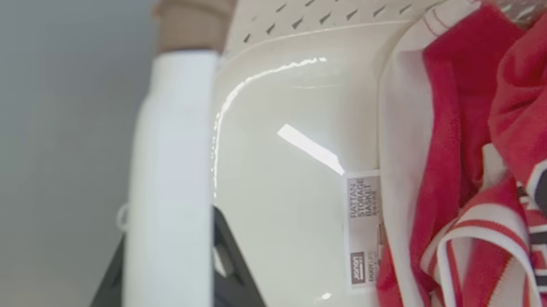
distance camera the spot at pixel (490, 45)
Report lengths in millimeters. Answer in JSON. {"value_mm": 181}
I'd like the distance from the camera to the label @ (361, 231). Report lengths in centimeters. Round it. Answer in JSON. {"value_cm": 20}
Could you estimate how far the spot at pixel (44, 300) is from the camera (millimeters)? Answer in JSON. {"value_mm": 187}
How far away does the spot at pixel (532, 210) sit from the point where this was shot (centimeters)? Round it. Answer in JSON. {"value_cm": 15}
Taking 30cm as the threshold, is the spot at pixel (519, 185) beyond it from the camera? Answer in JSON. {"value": false}
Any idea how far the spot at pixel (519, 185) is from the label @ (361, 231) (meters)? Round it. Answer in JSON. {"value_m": 0.06}
